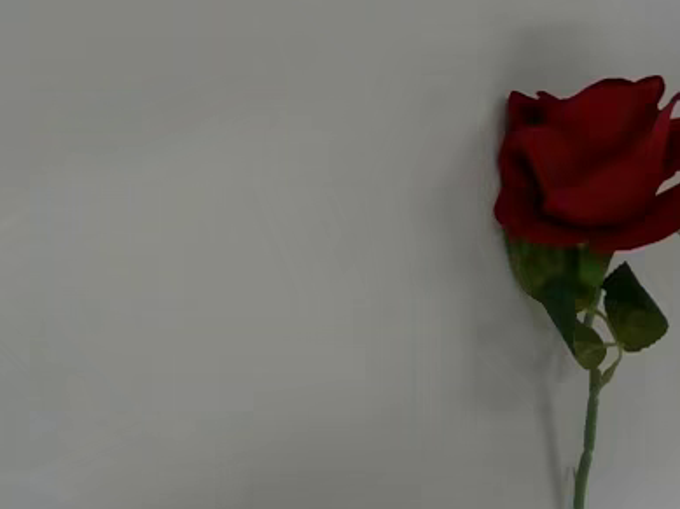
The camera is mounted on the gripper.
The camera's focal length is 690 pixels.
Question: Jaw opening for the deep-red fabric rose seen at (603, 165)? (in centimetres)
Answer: About 7.4 centimetres

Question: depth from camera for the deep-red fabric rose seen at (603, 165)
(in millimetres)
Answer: About 280 millimetres

